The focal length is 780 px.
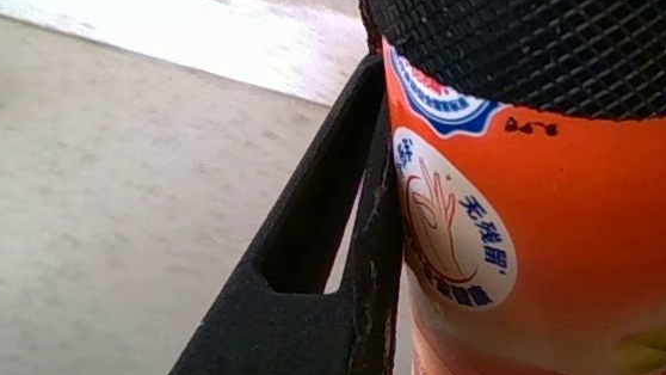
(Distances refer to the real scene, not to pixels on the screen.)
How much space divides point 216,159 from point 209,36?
0.158 feet

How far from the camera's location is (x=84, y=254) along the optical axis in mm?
261

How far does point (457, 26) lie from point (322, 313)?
3.4 cm

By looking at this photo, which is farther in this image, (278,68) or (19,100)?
(19,100)

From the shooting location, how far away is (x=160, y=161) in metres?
0.281

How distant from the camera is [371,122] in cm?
11.3

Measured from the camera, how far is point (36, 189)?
290mm

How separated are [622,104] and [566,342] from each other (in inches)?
1.35

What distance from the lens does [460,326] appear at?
10.2 centimetres

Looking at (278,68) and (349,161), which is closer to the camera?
(349,161)

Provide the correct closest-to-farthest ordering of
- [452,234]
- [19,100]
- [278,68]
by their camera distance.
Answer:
[452,234], [278,68], [19,100]

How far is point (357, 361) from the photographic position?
84 millimetres

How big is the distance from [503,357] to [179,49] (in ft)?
0.775

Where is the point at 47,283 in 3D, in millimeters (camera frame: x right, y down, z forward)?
(-83, 27, 258)

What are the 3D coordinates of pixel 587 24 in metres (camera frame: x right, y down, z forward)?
(0.023, -0.015, 0.067)

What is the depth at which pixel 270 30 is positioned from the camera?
10.36 inches

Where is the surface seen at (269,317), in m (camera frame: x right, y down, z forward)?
(-0.006, 0.013, 0.087)

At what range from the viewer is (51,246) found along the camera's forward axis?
268 mm

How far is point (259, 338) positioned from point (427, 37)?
0.116 feet

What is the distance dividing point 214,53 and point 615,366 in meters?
0.227

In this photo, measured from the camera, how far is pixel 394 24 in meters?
0.083

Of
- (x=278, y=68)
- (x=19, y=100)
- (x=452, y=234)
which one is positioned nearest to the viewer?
(x=452, y=234)
